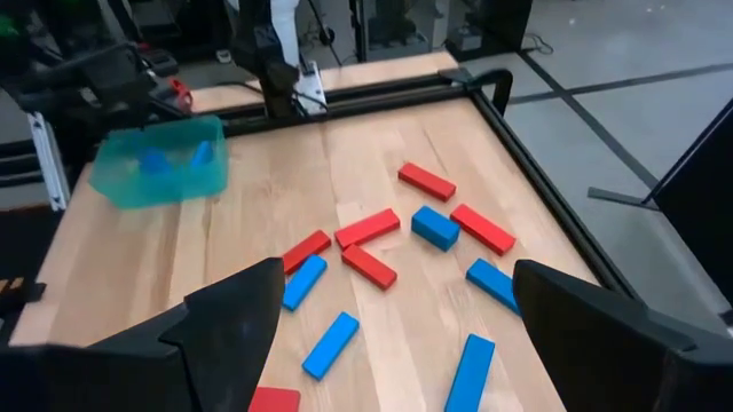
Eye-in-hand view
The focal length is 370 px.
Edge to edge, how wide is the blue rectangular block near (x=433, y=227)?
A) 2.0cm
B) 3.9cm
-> B
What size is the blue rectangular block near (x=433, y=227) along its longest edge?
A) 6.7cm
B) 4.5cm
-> A
